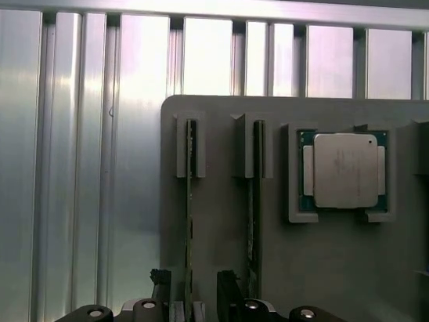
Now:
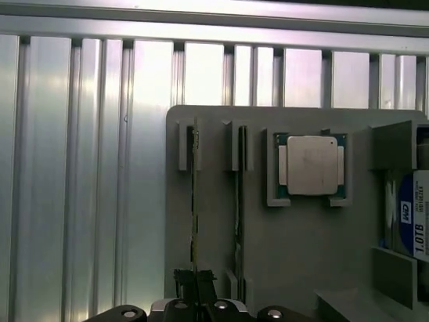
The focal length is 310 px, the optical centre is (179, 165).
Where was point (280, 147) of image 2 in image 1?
[305, 148]
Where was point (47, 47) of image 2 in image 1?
[12, 23]
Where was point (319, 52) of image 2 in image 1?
[349, 29]
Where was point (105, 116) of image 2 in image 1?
[85, 109]
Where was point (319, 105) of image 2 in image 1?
[350, 95]
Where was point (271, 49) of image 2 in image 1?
[291, 26]
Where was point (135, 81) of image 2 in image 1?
[122, 66]
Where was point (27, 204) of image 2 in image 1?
out of view
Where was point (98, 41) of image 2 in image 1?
[76, 15]
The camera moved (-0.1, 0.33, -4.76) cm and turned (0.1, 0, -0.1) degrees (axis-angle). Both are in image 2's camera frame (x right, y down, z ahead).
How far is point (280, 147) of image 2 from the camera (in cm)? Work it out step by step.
In image 1: (305, 148)
Lens distortion: small
Corrected for the turn = (305, 148) rotated by (-0.1, 0, 0.1) degrees = (305, 149)
Disparity in x = 305 - 280 = 25 px
Pixels from centre = 305 - 179 = 126 px
Depth = (focal length · move right - pixels from centre · move ahead) / disparity = (310 · (-0.1) - 126 · (-4.76)) / 25 = (-31 - (-599.76)) / 25 = 568.76 / 25 = 22.8 cm
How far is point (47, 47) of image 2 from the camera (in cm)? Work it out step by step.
In image 1: (12, 23)
Lens distortion: small
Corrected for the turn = (12, 23) rotated by (-0.1, 0, 0.1) degrees = (12, 23)
Disparity in x = 12 - 47 = -35 px
Pixels from centre = 12 - 179 = -167 px
Depth = (focal length · move right - pixels from centre · move ahead) / disparity = (310 · (-0.1) - (-167) · (-4.76)) / (-35) = (-31 - 794.92) / (-35) = -825.92 / (-35) = 23.6 cm
